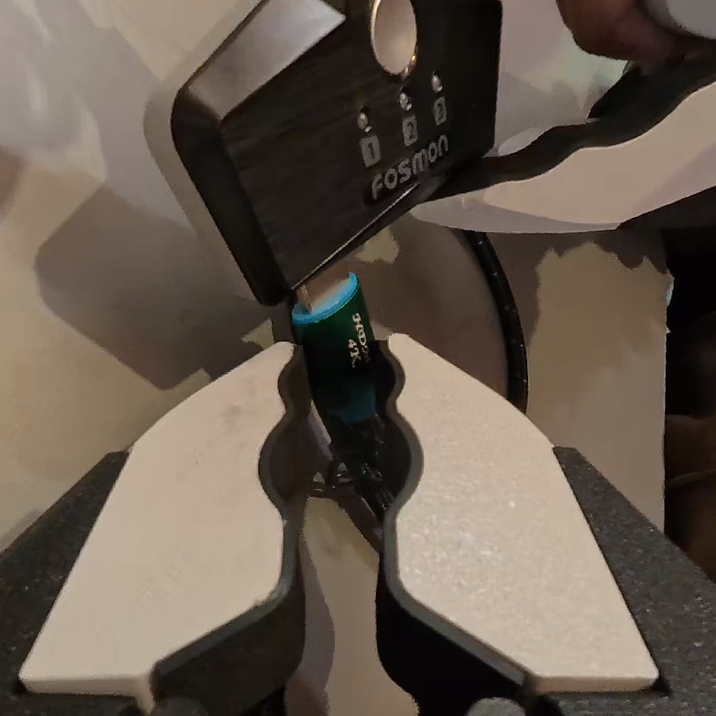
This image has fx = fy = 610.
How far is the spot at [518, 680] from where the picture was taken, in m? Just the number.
0.062
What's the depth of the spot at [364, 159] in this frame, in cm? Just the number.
12.1
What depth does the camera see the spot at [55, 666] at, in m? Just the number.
0.062
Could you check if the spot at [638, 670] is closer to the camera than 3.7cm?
no
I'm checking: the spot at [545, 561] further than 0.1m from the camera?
no
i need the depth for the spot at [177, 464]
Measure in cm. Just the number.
8.9
